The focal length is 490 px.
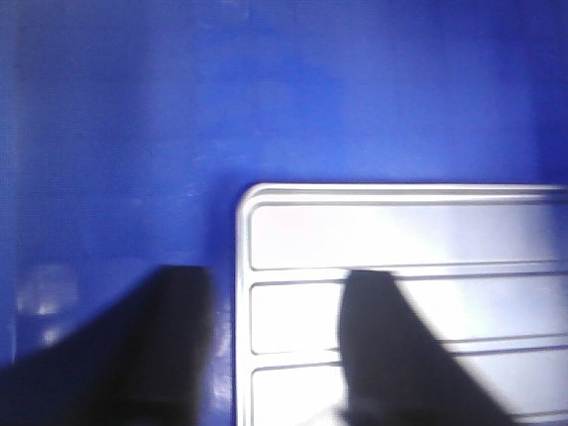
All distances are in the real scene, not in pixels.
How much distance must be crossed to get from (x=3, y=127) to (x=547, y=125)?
308mm

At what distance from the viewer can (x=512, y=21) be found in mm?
314

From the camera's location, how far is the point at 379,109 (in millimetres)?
288

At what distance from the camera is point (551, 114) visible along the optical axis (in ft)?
0.99

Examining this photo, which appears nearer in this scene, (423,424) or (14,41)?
(423,424)

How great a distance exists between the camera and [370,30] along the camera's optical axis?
0.971 ft

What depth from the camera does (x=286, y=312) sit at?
0.26m

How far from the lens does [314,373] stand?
0.870 ft

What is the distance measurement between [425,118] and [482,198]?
0.05m

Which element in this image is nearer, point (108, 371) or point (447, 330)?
point (108, 371)

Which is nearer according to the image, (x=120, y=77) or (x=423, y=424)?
(x=423, y=424)

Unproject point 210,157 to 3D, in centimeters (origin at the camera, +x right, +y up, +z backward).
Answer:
(-3.9, 3.0, -25.6)

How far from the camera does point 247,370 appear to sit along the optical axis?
25.7cm

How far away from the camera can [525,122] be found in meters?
0.29

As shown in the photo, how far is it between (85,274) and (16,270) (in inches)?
1.45

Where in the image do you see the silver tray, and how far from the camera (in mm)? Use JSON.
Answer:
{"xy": [407, 233], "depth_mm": 263}

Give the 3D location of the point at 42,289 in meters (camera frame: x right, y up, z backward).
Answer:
(-0.127, -0.040, -0.257)

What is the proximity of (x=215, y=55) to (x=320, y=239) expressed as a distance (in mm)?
121
